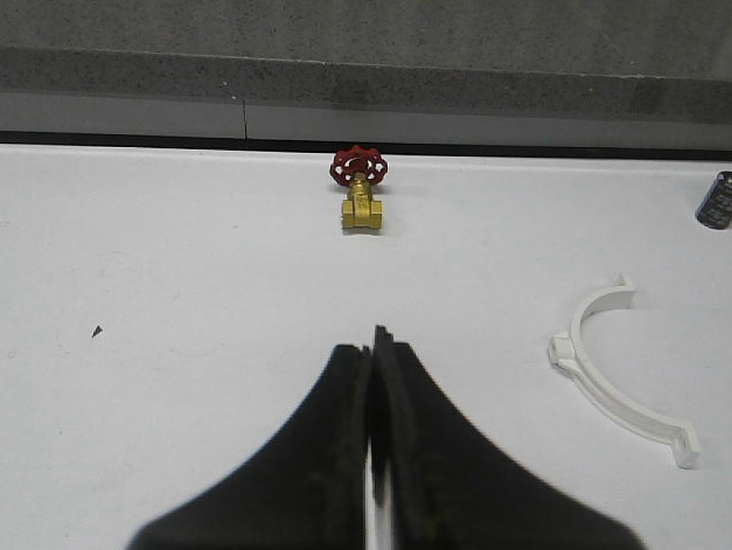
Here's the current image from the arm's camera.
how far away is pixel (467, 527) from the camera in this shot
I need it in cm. 6.1 cm
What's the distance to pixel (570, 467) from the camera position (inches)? 13.8 in
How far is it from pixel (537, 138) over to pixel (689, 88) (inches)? 5.8 in
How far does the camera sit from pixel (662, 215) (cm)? 54.4 cm
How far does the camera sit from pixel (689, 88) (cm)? 55.2 cm
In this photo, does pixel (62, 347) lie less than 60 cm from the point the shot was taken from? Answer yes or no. Yes
